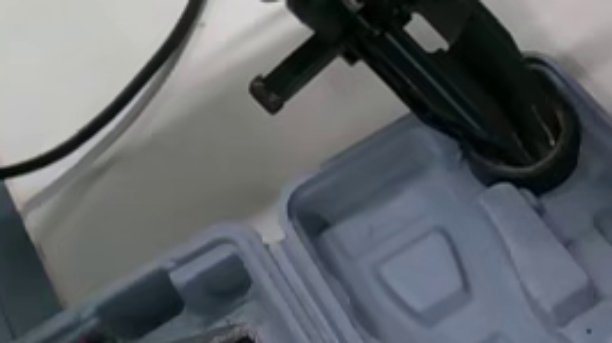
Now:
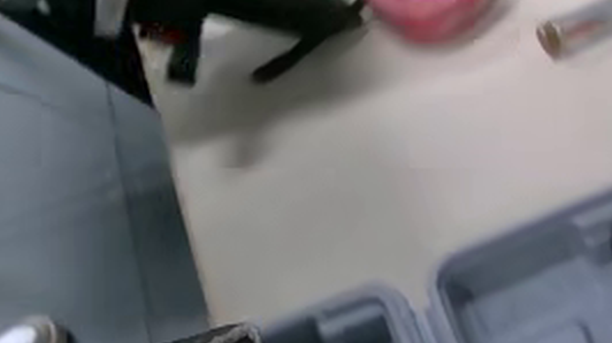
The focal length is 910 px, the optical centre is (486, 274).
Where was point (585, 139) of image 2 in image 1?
hidden
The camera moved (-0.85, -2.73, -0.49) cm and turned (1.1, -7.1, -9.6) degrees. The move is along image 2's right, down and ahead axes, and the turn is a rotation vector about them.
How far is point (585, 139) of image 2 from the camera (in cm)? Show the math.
Same point in image 1: hidden, so can't triangulate
Depth ≈ 38.7 cm
